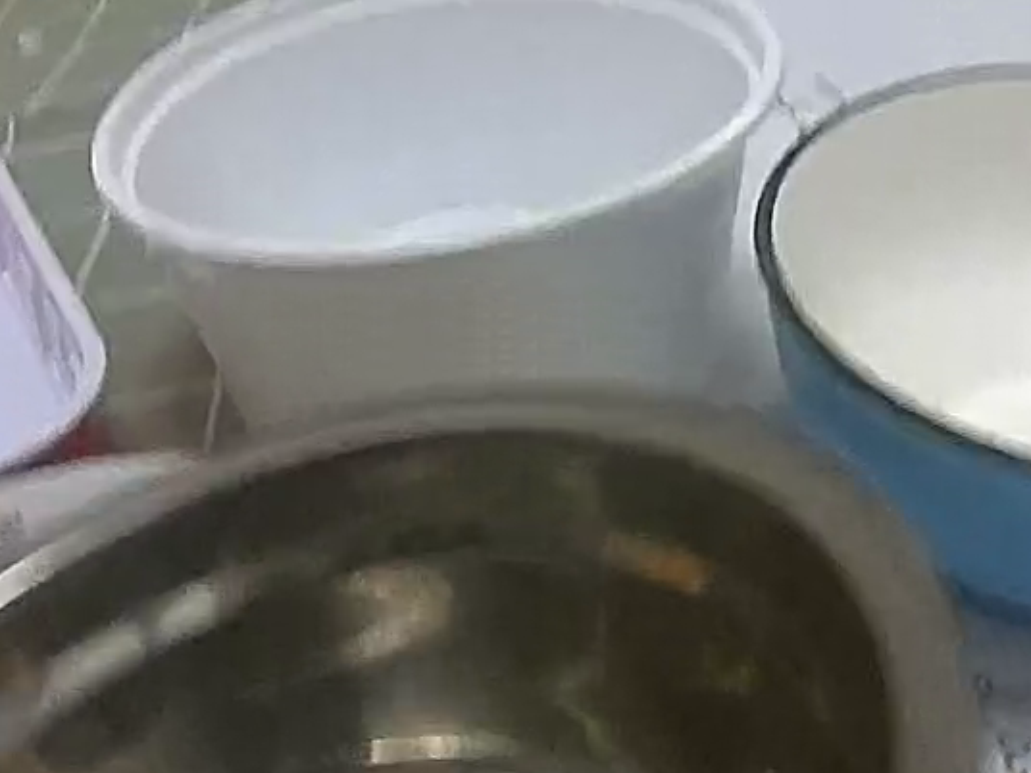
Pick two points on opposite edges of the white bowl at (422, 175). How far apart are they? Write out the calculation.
Real size: about 12.3 cm
Opposite edges: (110, 208), (741, 157)
Apparent size = sqrt((741 - 110)^2 + (208 - 157)^2) = 633 px
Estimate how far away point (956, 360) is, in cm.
32.2
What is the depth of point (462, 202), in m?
0.373
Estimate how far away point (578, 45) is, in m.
0.348
